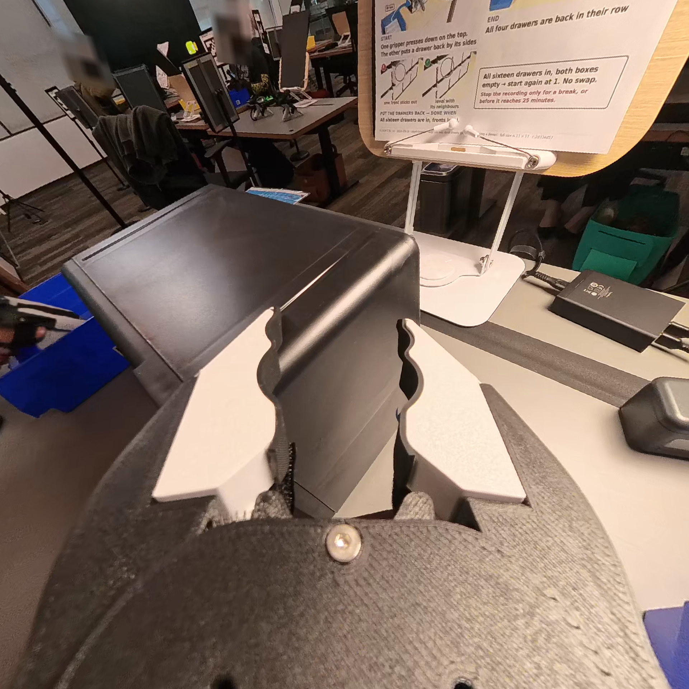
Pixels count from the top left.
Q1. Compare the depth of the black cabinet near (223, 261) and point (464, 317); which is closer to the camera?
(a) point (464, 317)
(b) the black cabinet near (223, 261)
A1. b

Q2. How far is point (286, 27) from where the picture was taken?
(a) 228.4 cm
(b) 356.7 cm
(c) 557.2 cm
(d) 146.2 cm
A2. a

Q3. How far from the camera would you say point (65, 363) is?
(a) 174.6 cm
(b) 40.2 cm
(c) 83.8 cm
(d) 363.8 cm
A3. b

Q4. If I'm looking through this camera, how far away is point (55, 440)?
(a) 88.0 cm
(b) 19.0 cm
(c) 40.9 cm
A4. c

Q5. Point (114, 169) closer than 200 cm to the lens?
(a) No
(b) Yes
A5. a

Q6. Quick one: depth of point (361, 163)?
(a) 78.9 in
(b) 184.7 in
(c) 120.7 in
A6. c

